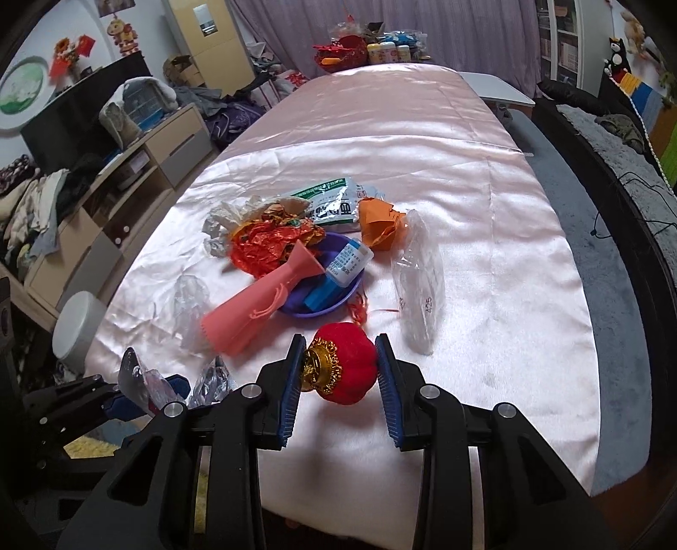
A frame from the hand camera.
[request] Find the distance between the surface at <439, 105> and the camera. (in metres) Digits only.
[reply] 0.384
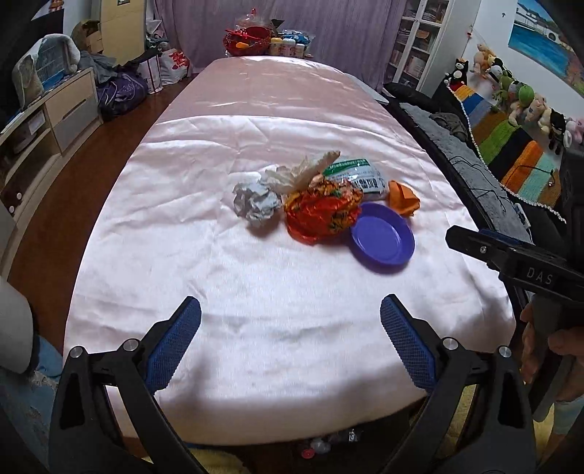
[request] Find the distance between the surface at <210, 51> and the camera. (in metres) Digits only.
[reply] 1.551
